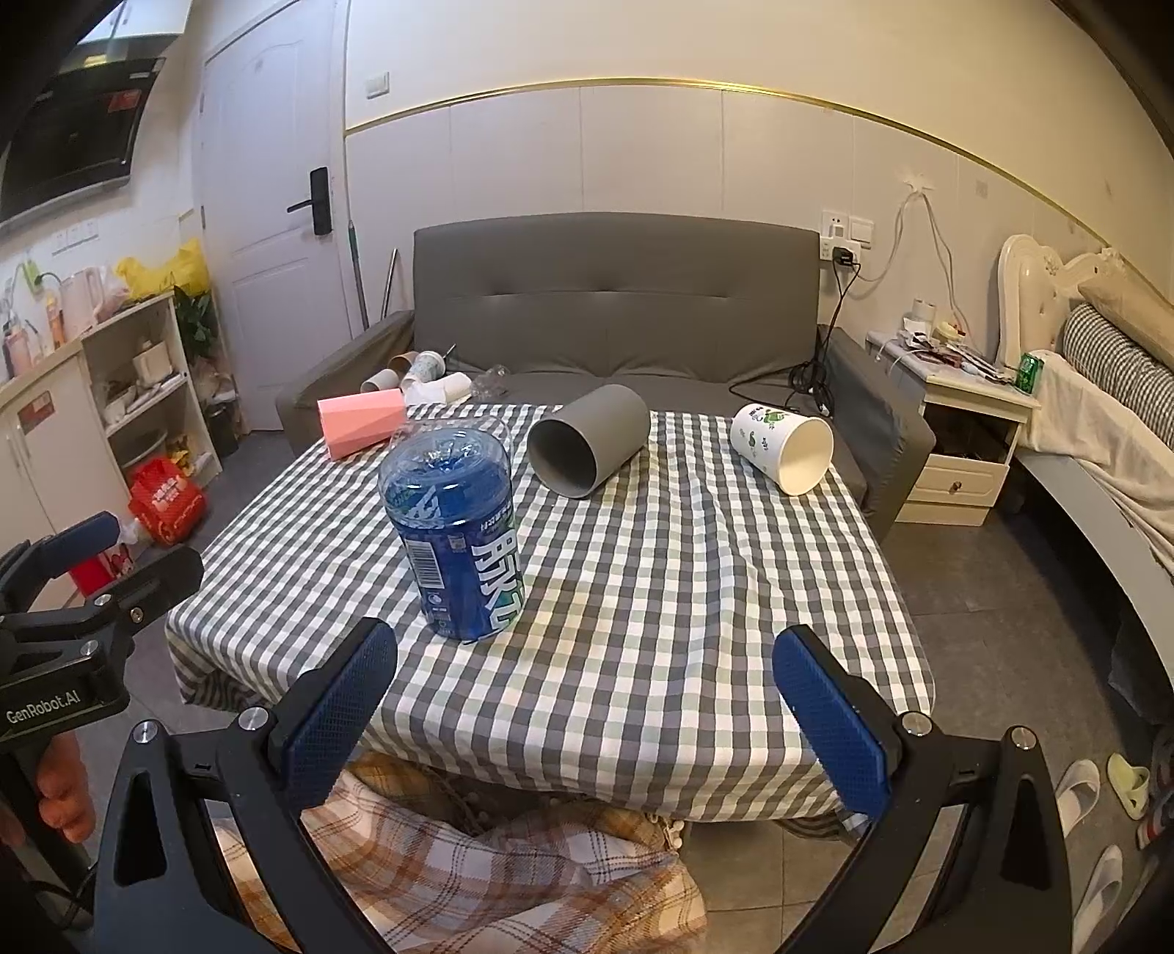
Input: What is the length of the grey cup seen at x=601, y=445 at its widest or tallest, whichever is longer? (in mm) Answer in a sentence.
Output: It's 113 mm long.
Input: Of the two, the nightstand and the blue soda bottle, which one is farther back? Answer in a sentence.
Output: The nightstand is the farther one.
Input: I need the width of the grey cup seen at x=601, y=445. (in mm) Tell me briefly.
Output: Roughly 66 mm.
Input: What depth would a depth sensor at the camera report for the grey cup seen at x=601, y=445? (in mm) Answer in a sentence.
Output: It's roughly 348 mm from the lens.
